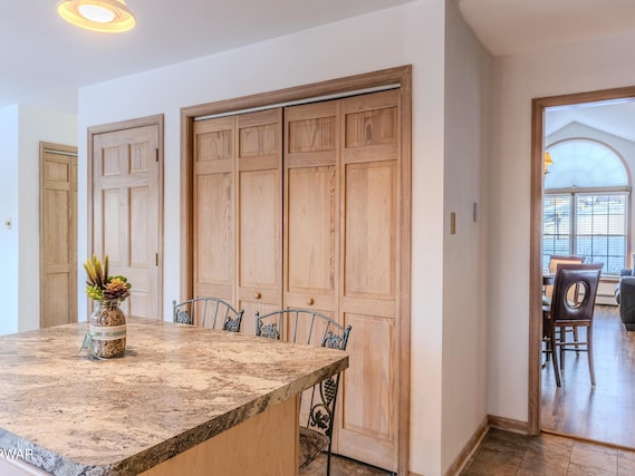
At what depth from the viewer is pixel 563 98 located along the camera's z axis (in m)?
2.94

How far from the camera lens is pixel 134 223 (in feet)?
11.5

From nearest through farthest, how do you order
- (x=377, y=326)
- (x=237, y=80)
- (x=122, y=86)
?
(x=377, y=326) → (x=237, y=80) → (x=122, y=86)

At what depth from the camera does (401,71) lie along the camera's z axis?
2.35 metres

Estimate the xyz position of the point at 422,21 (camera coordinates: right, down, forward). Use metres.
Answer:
(0.52, -1.07, 2.30)

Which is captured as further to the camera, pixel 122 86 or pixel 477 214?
pixel 122 86

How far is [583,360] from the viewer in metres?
4.73

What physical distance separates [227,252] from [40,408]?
6.56 feet

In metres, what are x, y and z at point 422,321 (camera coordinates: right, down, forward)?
(0.52, 0.42, 2.33)

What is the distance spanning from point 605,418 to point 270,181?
277 cm

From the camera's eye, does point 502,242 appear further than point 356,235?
Yes

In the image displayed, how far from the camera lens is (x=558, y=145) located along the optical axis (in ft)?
29.2

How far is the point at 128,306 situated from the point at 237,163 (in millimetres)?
1479

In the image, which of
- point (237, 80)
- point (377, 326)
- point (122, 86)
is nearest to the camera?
point (377, 326)

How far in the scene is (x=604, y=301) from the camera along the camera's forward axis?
8363 mm

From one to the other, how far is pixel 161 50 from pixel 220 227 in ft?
3.94

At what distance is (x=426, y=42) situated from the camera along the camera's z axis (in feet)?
7.53

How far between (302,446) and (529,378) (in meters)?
1.97

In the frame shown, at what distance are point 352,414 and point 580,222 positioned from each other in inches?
312

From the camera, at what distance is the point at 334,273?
265cm

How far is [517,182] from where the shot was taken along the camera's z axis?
3060 mm

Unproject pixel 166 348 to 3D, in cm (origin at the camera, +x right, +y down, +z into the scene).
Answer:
(-55, 40, 168)
